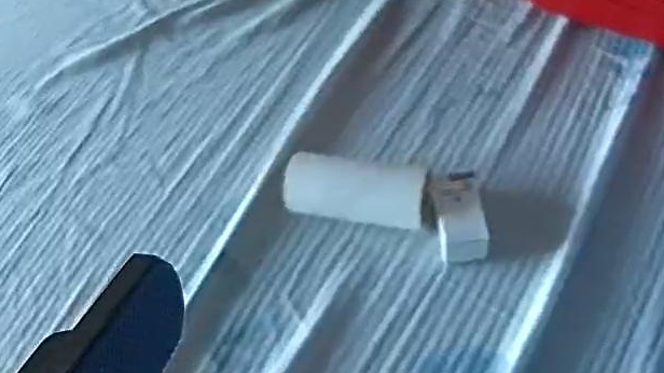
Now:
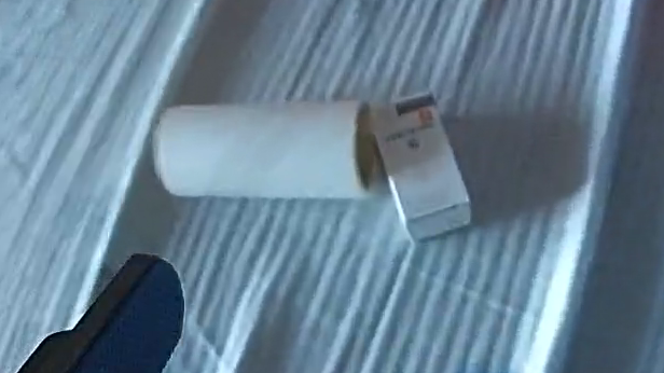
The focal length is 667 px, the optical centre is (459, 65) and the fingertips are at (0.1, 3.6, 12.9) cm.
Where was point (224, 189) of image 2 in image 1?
[324, 211]
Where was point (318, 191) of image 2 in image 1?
[389, 221]
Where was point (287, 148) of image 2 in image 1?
[373, 190]
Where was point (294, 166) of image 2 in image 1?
[376, 203]
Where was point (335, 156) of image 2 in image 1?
[406, 200]
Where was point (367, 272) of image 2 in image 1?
[413, 278]
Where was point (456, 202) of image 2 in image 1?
[480, 237]
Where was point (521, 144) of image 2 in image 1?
[527, 213]
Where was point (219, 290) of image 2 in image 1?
[308, 276]
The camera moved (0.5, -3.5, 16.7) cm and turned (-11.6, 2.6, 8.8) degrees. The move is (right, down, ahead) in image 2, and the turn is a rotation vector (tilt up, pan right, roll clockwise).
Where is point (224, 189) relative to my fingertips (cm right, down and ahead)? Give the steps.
Match in image 1: (324, 211)
Lens distortion: large, but it mostly cancels out here
With the camera's turn undone = (324, 211) rotated by (11.6, -2.6, -8.8) degrees = (310, 96)
Shift in y = 96 - 189 = -93 px
Pixels from centre = 96 - 65 = 31 px
Depth = (focal length * move down - pixels from centre * move ahead) / shift = (667 * (-3.5) - 31 * 16.7) / (-93) = (-2334.5 - 517.7) / (-93) = -2852.2 / (-93) = 30.7 cm
Right of the camera: about -11.4 cm
Down from the camera: about 6.0 cm
Offset = (right, down, depth) - fingertips = (-11.4, 6.0, 30.7) - (0.1, 3.6, 12.9) = (-11.5, 2.4, 17.8) cm
Between the fingers? no
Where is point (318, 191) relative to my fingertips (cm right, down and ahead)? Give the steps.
Match in image 1: (389, 221)
Lens distortion: small
With the camera's turn undone = (389, 221) rotated by (11.6, -2.6, -8.8) degrees = (375, 95)
Shift in y = 95 - 191 = -96 px
Pixels from centre = 95 - 65 = 30 px
Depth = (focal length * move down - pixels from centre * move ahead) / shift = (667 * (-3.5) - 30 * 16.7) / (-96) = (-2334.5 - 501) / (-96) = -2835.5 / (-96) = 29.5 cm
Right of the camera: about -6.4 cm
Down from the camera: about 5.7 cm
Offset = (right, down, depth) - fingertips = (-6.4, 5.7, 29.5) - (0.1, 3.6, 12.9) = (-6.5, 2.1, 16.6) cm
Between the fingers? no
